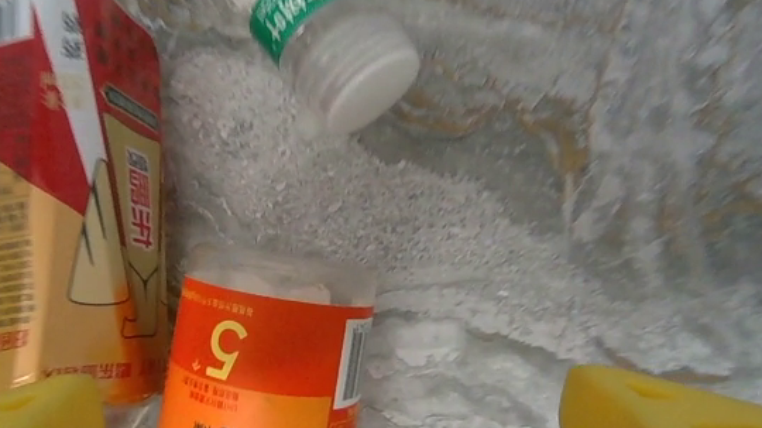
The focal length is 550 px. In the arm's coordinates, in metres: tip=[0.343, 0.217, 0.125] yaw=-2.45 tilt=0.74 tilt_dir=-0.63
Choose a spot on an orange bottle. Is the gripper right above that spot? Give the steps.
Orange bottle: pixel (268, 401)
Going straight down, the gripper lands at: (397, 366)
Offset right in the picture ≈ -0.026 m
Offset up in the picture ≈ -0.006 m
Picture right, in the arm's axes = (cos(yaw), sin(yaw)) = (cos(-2.45), sin(-2.45)) = (-0.770, -0.638)
Picture up, in the arm's axes = (-sin(yaw), cos(yaw)) = (0.638, -0.770)
Move = offset right · picture right + offset up · picture up = -0.026 · (-0.770, -0.638) + (-0.006) · (0.638, -0.770) = (0.016, 0.021) m
Target = tip + move = (0.343, 0.217) + (0.016, 0.021) = (0.359, 0.238) m
Length of the move = √(0.016² + 0.021²) = 0.026 m
Lined up (within 0.02 m)? 0.026 ≥ 0.02, so no
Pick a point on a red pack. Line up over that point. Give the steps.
Red pack: pixel (43, 204)
Going straight down, the gripper lands at: (397, 366)
Offset right in the picture ≈ -0.093 m
Offset up in the picture ≈ 0.049 m
Picture right, in the arm's axes = (cos(yaw), sin(yaw)) = (cos(-2.45), sin(-2.45)) = (-0.770, -0.638)
Picture up, in the arm's axes = (-sin(yaw), cos(yaw)) = (0.638, -0.770)
Move = offset right · picture right + offset up · picture up = -0.093 · (-0.770, -0.638) + 0.049 · (0.638, -0.770) = (0.103, 0.022) m
Target = tip + move = (0.343, 0.217) + (0.103, 0.022) = (0.446, 0.239) m
Length of the move = √(0.103² + 0.022²) = 0.105 m
Lined up to begin with (within 0.02 m)? 0.105 ≥ 0.02, so no
